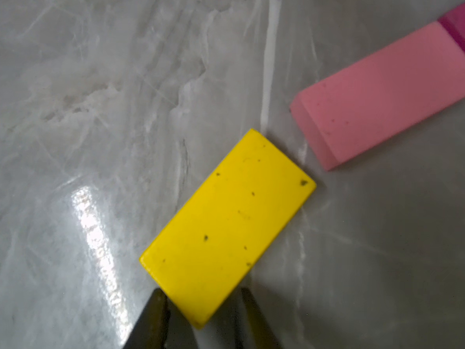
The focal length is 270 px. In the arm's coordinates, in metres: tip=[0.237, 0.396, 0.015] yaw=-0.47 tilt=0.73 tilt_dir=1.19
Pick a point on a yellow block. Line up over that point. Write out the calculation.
Yellow block: at (228, 224)
Spot straight below the gripper: (203, 303)
Offset right in the picture: about 0.010 m
Offset up in the picture: about 0.025 m
Picture right, in the arm's axes = (cos(yaw), sin(yaw)) = (cos(-0.47), sin(-0.47)) = (0.892, -0.453)
Picture up, in the arm's axes = (-sin(yaw), cos(yaw)) = (0.453, 0.892)
Move = offset right * picture right + offset up * picture up = 0.010 * (0.892, -0.453) + 0.025 * (0.453, 0.892) = (0.020, 0.018) m
Goal = tip + move = (0.237, 0.396) + (0.020, 0.018) = (0.257, 0.414) m
Length of the move = sqrt(0.020^2 + 0.018^2) = 0.027 m
Lined up to begin with (within 0.02 m)? 0.027 >= 0.02, so no
